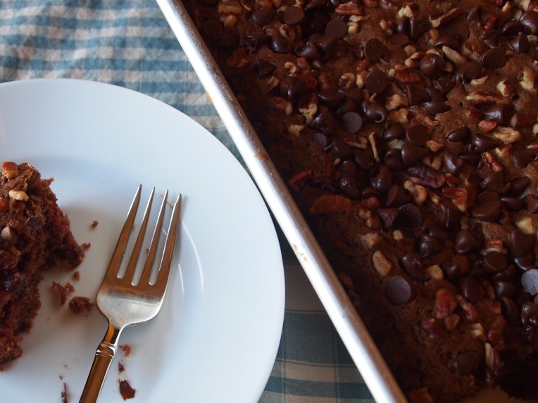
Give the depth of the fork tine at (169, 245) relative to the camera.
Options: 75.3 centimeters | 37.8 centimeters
37.8 centimeters

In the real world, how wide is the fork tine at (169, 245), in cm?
0.4 centimeters

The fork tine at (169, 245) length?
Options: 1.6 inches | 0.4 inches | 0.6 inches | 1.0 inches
1.6 inches

